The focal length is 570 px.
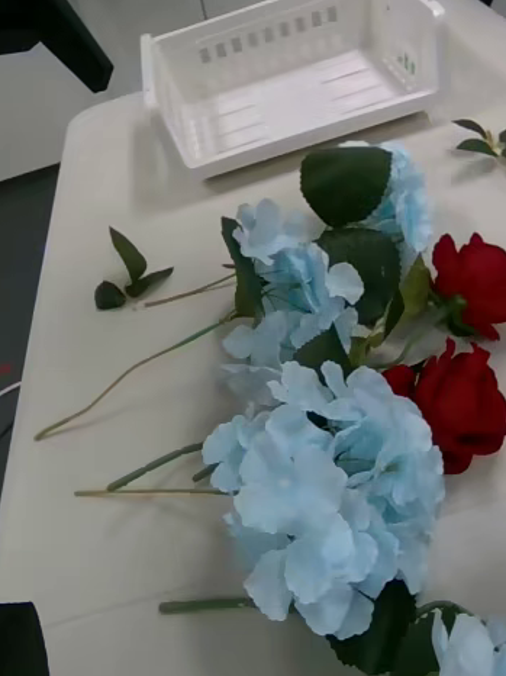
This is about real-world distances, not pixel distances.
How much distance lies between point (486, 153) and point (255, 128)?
33.0 cm

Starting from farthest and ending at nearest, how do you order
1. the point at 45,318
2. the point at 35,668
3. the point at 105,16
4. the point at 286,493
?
the point at 105,16 > the point at 45,318 > the point at 286,493 > the point at 35,668

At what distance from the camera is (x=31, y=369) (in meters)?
0.599

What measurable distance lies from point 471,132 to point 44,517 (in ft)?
2.049

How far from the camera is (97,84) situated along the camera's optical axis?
0.352 meters

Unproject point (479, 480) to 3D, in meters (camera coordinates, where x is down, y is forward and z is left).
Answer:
(0.101, 0.393, -0.159)

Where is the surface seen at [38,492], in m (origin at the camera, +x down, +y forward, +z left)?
(0.131, 0.491, 0.181)

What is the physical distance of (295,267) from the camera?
43.0 cm

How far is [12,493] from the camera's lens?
1.632ft

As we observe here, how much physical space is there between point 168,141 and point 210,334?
0.279 m

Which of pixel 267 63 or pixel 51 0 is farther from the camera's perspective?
pixel 267 63

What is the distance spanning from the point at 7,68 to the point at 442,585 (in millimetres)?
2592

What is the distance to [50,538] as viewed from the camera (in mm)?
457

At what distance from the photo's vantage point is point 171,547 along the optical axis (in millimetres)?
423

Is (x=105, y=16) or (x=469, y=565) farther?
(x=105, y=16)

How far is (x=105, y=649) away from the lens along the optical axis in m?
0.387

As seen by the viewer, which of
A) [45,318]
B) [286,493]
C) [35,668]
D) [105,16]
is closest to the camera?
[35,668]

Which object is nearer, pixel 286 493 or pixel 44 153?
pixel 286 493

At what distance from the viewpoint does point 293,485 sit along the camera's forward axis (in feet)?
1.006

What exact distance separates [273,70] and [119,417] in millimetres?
636

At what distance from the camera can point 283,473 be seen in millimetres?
311

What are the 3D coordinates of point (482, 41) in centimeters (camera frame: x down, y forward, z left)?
(-44.4, 82.8, -34.2)

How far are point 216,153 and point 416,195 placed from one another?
1.316 ft
